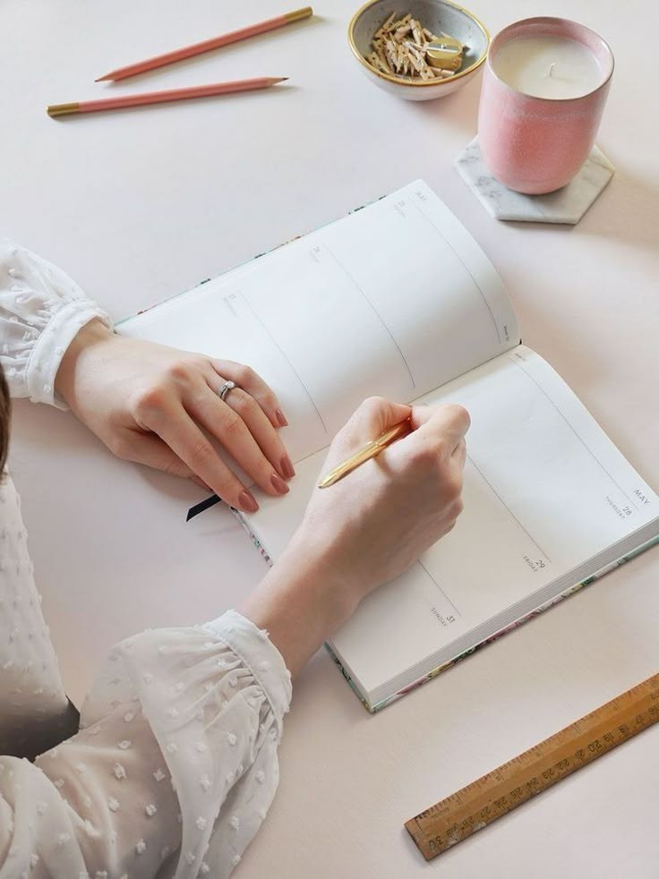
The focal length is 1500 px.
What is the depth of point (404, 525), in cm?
84.0
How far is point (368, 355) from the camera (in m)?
0.903
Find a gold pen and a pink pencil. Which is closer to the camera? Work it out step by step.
Gold pen: pixel (365, 453), depth: about 84.5 cm
Pink pencil: pixel (163, 96), depth: about 105.4 cm
Comparison: 84.5 < 105.4
Closer to the camera: gold pen
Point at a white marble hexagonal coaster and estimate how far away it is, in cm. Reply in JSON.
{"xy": [534, 205], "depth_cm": 99.8}
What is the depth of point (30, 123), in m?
1.046
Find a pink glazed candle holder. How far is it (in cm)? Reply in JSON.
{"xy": [532, 107], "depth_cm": 93.2}
